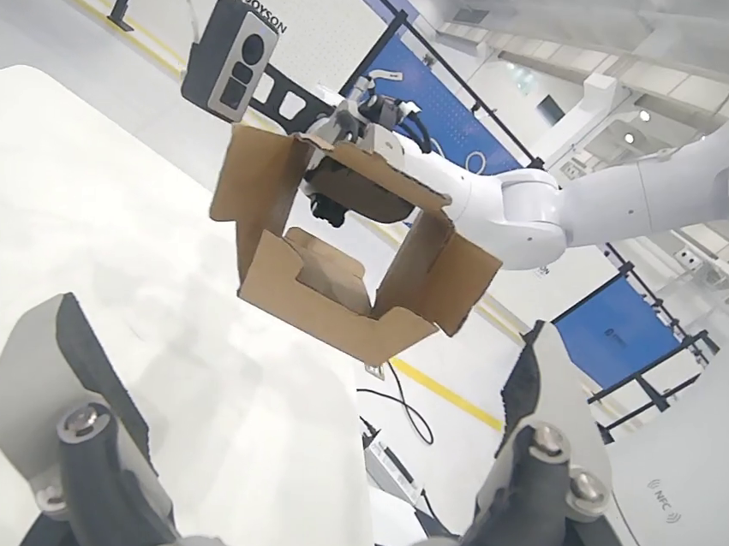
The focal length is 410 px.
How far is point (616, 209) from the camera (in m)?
0.462
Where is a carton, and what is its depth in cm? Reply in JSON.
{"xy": [295, 277], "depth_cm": 19.5}
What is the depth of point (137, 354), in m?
0.368
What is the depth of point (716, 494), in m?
0.304
